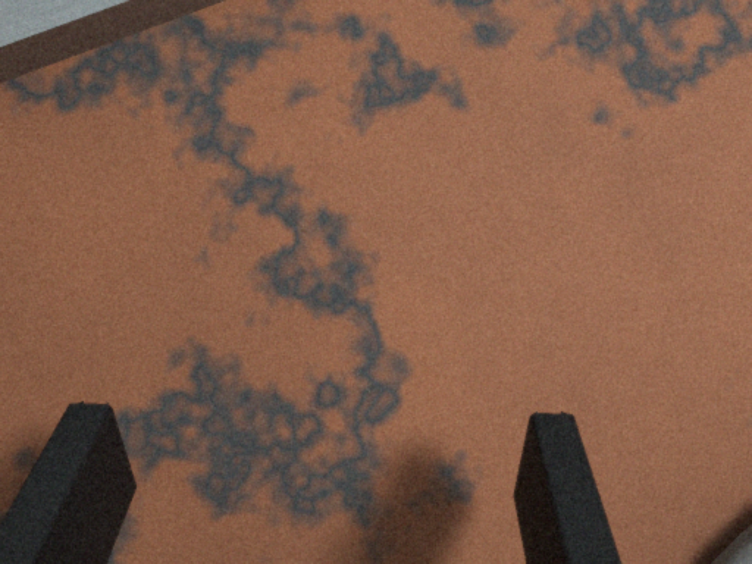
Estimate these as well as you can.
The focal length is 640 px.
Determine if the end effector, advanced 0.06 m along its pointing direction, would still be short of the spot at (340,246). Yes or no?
No.
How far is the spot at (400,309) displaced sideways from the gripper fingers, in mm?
right 14
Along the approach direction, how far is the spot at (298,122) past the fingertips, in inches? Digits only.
2.3
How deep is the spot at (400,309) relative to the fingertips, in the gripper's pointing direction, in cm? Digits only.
3.4
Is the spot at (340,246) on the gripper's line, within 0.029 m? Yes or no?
Yes.
